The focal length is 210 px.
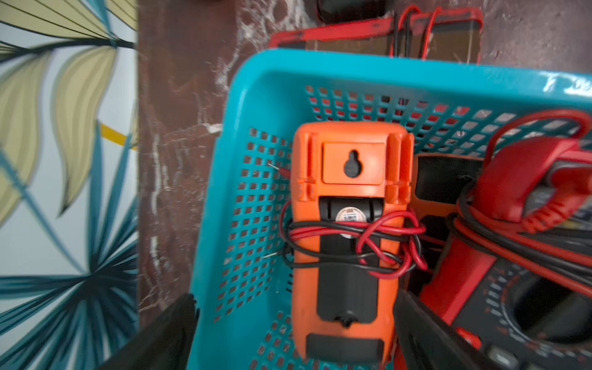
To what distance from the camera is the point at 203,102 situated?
29.1 cm

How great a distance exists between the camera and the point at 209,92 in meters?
0.287

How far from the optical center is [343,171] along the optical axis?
13.8 centimetres

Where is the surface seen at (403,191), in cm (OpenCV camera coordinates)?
(7.1, 0.5, 13.7)

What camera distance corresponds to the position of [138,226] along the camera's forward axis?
345mm

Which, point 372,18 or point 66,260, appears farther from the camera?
point 66,260

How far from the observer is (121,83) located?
34.5 centimetres

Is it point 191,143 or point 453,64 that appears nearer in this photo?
point 453,64

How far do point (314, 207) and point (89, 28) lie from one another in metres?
0.423

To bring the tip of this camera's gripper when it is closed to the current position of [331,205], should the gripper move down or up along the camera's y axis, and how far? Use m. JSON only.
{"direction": "up", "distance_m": 0.037}

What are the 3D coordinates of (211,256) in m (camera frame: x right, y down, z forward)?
(-0.067, 0.054, 0.165)

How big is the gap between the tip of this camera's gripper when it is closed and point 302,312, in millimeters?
67

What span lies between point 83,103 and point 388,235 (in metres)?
0.429

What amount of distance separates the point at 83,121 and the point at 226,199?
0.308 meters

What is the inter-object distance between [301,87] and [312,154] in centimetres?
4.8

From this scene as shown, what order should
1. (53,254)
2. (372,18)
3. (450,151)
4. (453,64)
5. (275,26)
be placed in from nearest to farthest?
(453,64) < (450,151) < (372,18) < (275,26) < (53,254)

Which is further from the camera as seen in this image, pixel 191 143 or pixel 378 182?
pixel 191 143

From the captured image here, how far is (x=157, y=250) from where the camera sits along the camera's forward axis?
0.333 metres

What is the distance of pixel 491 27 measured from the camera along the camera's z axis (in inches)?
7.24

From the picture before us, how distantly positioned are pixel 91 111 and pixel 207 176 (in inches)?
8.02

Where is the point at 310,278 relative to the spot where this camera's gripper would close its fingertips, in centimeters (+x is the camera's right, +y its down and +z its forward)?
(1.1, 1.2, 5.2)

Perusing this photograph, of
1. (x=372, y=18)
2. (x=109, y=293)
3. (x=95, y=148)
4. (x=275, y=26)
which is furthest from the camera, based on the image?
(x=109, y=293)

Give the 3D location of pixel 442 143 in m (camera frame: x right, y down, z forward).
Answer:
(0.112, -0.029, 0.158)

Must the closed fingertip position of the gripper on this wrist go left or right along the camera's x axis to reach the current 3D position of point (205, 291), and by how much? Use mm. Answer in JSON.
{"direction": "left", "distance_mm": 73}

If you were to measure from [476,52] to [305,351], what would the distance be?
0.246 meters

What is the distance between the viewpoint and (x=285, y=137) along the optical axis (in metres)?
0.200

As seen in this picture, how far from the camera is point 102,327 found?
0.332 meters
